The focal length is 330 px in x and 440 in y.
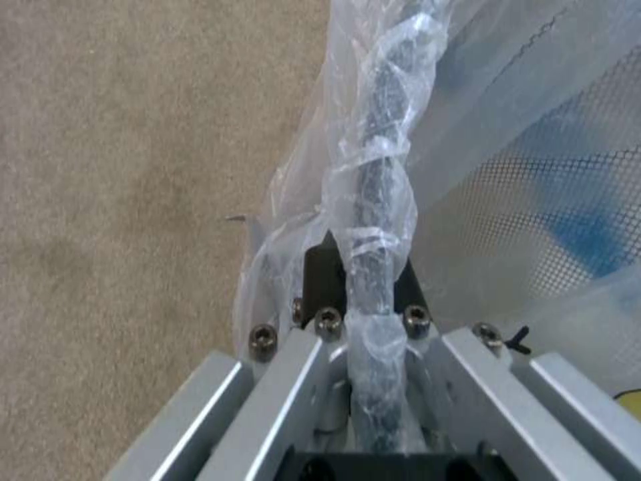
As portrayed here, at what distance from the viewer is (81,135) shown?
37.8 centimetres

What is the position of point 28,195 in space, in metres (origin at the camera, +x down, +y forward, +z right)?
(-0.040, 0.353, -0.323)

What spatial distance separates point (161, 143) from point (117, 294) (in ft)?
0.470

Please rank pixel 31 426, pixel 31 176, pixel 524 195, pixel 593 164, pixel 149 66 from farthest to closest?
pixel 149 66 > pixel 31 176 > pixel 31 426 > pixel 524 195 > pixel 593 164

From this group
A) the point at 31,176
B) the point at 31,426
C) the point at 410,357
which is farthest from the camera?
the point at 31,176

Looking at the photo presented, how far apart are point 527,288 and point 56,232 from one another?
45.3 centimetres

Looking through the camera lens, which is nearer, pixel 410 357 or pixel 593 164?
pixel 410 357

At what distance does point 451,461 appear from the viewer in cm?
6.3

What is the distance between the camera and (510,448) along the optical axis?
64 mm

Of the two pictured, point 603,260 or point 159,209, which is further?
point 159,209

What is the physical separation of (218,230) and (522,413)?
1.168 feet

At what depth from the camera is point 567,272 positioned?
21.0cm

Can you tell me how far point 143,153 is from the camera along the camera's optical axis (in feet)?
1.267

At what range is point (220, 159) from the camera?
40.1 cm

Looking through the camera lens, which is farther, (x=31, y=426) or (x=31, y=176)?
(x=31, y=176)

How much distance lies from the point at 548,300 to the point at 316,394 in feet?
0.676

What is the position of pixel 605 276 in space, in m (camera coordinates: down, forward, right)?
(0.015, 0.194, 0.172)

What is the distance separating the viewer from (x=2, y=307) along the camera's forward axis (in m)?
0.323

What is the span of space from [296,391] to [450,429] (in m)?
0.043

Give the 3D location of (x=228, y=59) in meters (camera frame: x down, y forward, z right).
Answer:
(-0.187, 0.437, -0.125)

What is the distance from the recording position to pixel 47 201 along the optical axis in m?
0.355

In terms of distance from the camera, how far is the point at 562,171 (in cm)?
19.4

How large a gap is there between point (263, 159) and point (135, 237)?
16.2 centimetres
